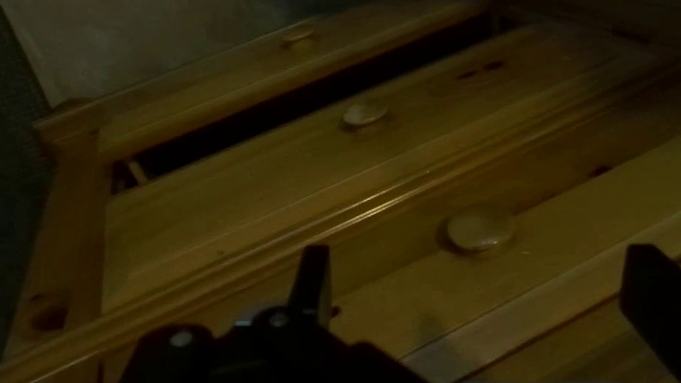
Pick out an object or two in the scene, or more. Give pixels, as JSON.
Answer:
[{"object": "bottom drawer", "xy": [231, 91]}]

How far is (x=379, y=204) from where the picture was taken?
1.316 ft

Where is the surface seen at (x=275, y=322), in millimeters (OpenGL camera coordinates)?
(-13, -27, -114)

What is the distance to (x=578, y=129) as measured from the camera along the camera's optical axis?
1.382 feet

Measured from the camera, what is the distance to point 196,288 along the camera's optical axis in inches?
14.95

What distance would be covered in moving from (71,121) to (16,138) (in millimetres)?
153

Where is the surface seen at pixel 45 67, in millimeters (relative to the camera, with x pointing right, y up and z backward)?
(-383, 162, -739)

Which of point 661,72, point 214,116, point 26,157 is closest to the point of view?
point 661,72

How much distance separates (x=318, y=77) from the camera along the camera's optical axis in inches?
24.26

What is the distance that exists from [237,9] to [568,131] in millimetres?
523

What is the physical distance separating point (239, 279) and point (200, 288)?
2.6cm

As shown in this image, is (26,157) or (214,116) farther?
(26,157)

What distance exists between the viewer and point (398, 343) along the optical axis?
0.295 m

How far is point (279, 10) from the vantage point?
79.4cm

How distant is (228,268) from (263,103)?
283 millimetres

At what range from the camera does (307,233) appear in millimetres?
393

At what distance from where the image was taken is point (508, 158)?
16.32 inches
